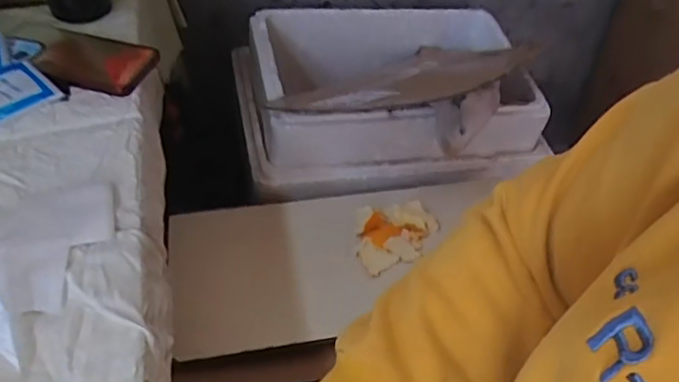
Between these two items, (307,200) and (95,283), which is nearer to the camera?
(95,283)

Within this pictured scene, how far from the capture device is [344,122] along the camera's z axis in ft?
2.602

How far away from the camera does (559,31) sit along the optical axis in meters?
1.141

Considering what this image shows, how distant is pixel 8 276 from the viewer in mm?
425

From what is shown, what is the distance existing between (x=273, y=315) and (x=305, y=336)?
0.051 m

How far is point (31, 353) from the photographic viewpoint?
1.332 feet

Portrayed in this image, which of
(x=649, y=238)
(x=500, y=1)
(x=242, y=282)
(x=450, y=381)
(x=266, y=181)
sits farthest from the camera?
(x=500, y=1)

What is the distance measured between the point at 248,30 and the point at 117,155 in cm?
51.2

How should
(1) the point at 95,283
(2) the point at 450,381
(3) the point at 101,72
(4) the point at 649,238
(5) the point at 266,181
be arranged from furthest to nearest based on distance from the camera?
(5) the point at 266,181 > (3) the point at 101,72 > (1) the point at 95,283 > (2) the point at 450,381 > (4) the point at 649,238

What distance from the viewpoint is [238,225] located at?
0.771 metres

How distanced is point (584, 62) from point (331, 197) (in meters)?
0.707

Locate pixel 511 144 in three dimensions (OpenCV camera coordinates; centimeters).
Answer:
(27.0, -7.2, 88.9)

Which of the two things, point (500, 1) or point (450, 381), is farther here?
point (500, 1)

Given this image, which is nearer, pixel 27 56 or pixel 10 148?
pixel 10 148

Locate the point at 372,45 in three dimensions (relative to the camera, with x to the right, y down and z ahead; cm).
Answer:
(5.9, -24.5, 99.5)

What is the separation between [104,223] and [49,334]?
9.6cm

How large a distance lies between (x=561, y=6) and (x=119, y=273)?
3.192 ft

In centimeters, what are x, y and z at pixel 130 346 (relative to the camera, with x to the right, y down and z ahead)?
(-14.3, 10.8, 40.5)

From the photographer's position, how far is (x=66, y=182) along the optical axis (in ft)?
1.677

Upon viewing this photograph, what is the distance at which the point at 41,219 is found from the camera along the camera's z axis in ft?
1.549

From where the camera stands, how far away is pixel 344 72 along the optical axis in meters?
1.029

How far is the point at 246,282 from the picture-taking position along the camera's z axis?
718 millimetres

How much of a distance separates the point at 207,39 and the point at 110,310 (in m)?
0.628
